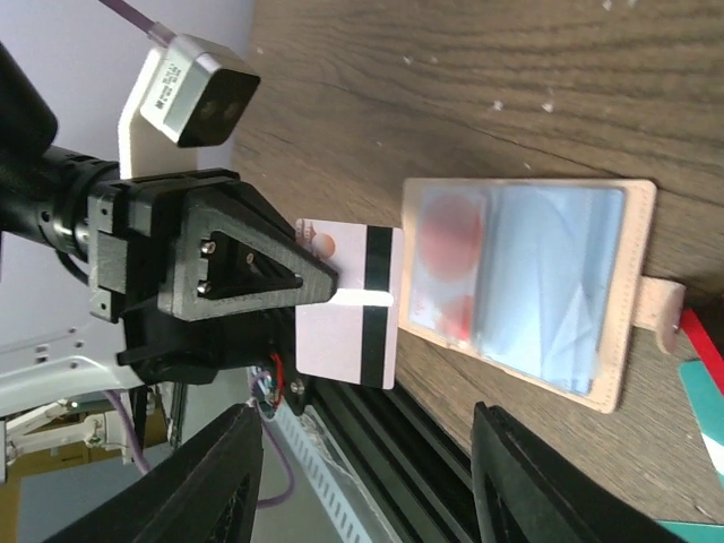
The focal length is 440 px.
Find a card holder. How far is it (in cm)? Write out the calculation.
Pixel: (544, 313)
Endpoints: (498, 367), (532, 180)
Apparent size = √((532 − 498)² + (367 − 180)²) = 190 px
True size ≈ 10.2 cm
Depth = focal length × true size ÷ apparent size = 440 × 10.2 ÷ 190 = 23.6 cm
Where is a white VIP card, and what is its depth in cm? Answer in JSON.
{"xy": [345, 334], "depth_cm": 22.4}
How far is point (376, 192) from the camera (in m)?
0.35
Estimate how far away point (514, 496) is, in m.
0.07
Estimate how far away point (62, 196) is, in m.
0.23
